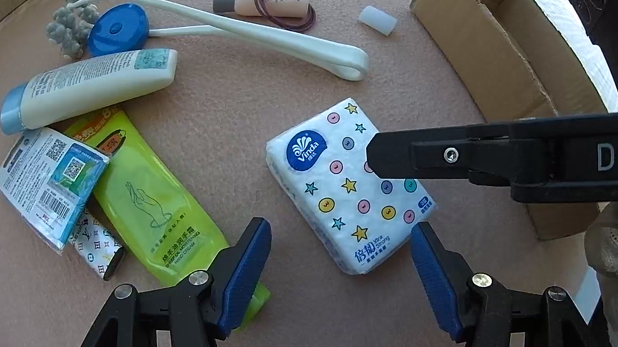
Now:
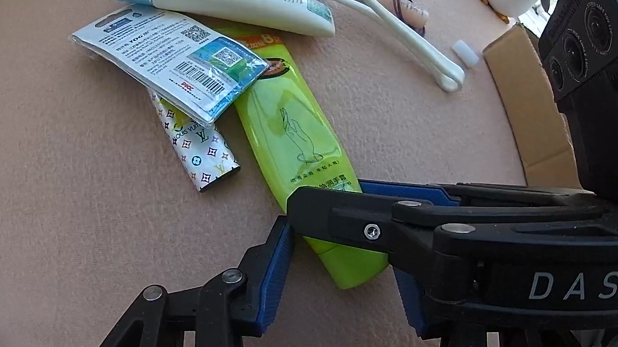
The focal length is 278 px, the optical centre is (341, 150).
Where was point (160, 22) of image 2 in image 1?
[35, 146]
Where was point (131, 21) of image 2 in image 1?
[22, 152]
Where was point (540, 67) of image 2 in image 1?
[479, 1]
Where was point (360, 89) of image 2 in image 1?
[222, 131]
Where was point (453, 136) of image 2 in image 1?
hidden
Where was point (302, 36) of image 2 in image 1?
[155, 96]
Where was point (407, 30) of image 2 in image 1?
[269, 33]
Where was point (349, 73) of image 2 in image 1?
[208, 116]
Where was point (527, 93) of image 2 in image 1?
[472, 41]
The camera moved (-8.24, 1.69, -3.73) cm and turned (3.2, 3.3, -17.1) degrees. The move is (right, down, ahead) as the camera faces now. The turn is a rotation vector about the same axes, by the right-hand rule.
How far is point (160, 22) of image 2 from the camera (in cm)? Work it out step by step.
In image 1: (35, 146)
Lens distortion: too large to triangulate
Depth ≈ 11.5 cm
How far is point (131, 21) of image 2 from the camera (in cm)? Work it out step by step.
In image 1: (22, 152)
Lens distortion: too large to triangulate
Depth ≈ 10.6 cm
